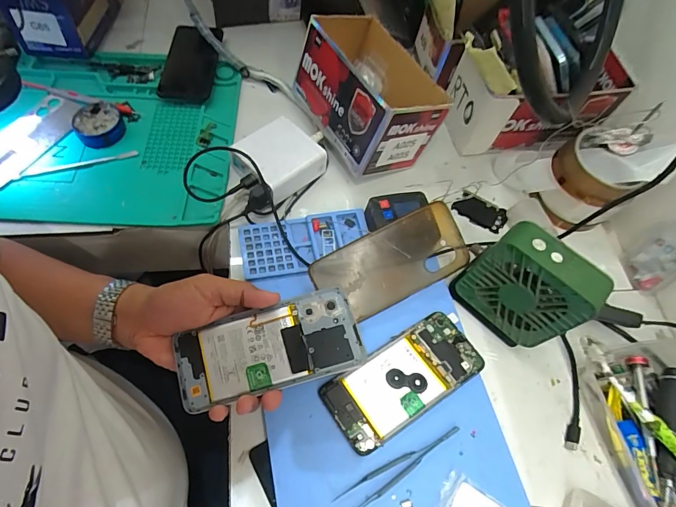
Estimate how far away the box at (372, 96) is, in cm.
47.3
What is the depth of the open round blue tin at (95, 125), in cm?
49.7
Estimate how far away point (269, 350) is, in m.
0.332
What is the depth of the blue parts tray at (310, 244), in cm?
43.5
